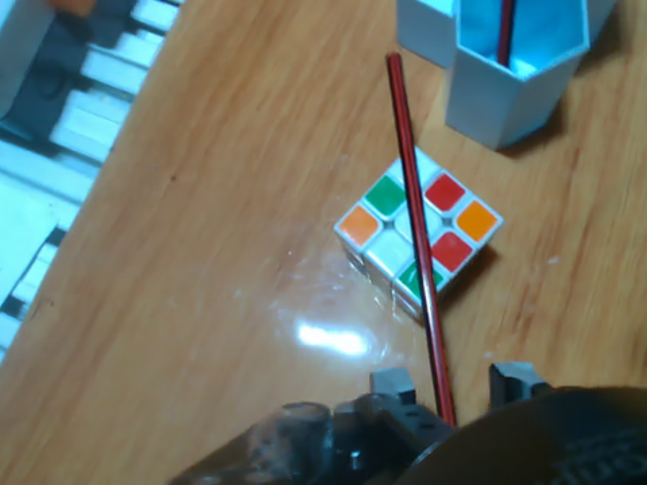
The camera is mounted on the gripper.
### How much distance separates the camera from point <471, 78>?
281 mm.

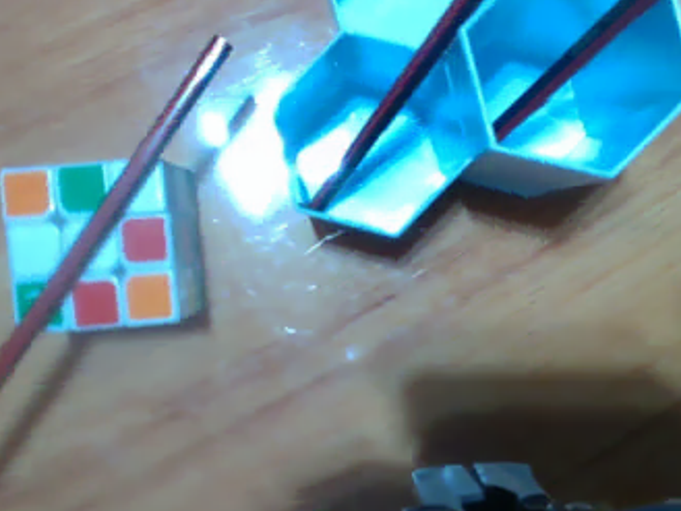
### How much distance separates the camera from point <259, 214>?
358 mm.

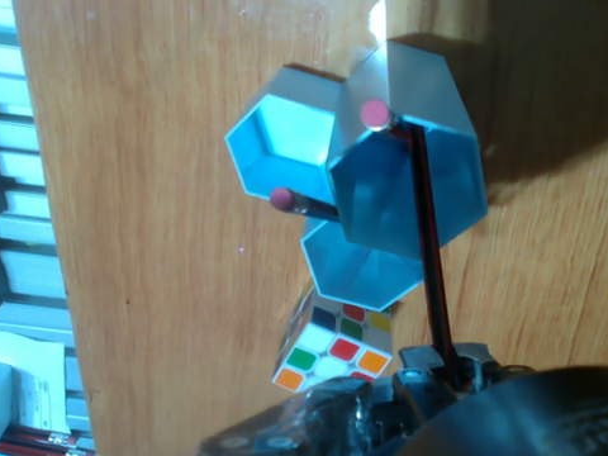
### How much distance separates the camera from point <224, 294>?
392 mm.

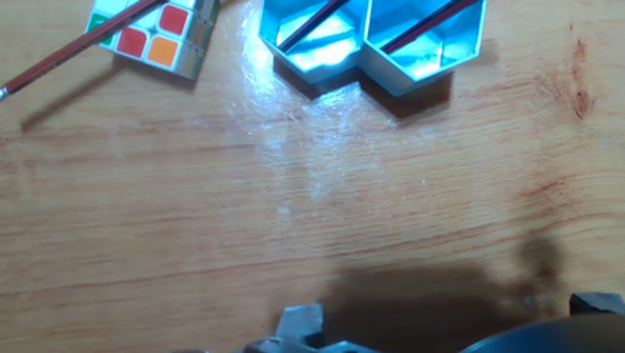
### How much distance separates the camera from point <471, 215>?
424 mm.

